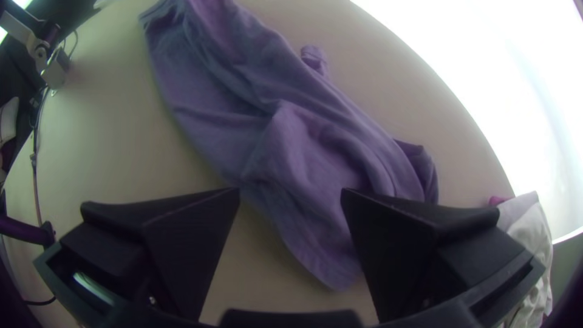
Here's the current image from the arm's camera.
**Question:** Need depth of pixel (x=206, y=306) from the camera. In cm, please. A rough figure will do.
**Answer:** 14 cm

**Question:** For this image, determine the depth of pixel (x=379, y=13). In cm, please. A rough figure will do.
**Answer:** 40 cm

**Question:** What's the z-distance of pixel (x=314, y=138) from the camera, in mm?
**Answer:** 168 mm

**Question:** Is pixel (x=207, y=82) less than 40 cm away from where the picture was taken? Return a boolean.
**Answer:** true

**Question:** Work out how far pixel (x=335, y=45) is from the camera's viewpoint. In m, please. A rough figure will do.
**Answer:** 0.31 m

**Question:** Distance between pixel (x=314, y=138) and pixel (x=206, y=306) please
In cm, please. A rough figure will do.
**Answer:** 19 cm

